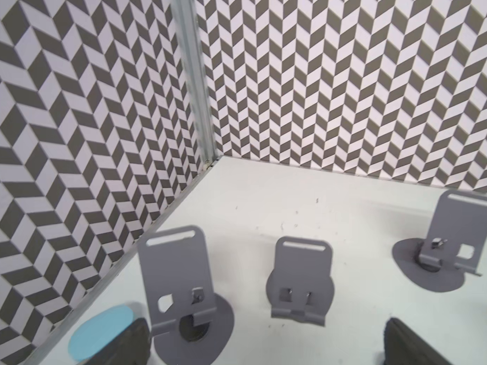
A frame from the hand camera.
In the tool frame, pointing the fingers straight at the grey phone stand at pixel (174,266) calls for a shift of 7.7 centimetres left and 6.6 centimetres down.
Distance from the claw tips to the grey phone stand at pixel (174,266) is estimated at 14.7 centimetres.
